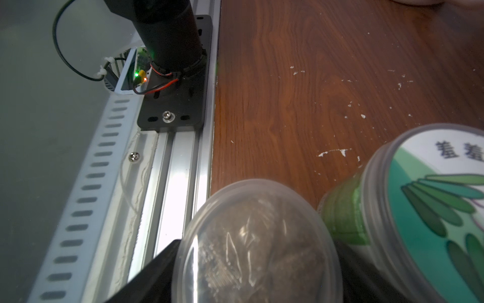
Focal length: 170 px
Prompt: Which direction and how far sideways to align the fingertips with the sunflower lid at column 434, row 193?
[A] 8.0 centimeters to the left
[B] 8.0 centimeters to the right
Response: [B]

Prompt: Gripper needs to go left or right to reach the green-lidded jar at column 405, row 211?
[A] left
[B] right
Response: [B]

